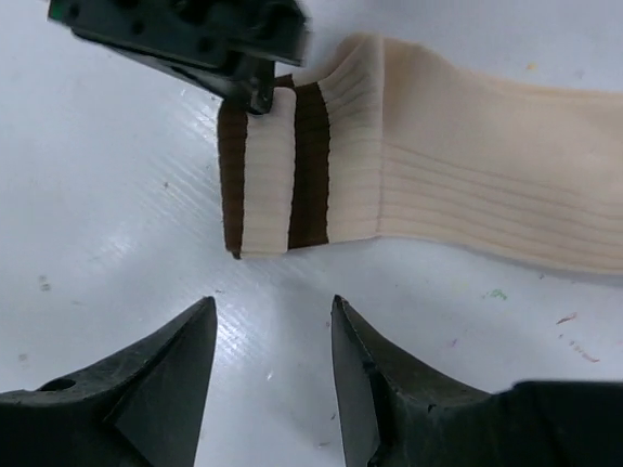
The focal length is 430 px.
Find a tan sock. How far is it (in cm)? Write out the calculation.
Location: (406, 143)
Edge pixels: (420, 238), (428, 49)
Size in the image = √((428 - 420)² + (238 - 49)²) = 189 px
True size ≈ 9.2 cm
Depth = focal length · true size / size in the image = 430 · 9.2 / 189 = 20.9 cm
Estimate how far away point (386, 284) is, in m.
0.201
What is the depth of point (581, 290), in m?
0.189
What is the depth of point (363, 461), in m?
0.085
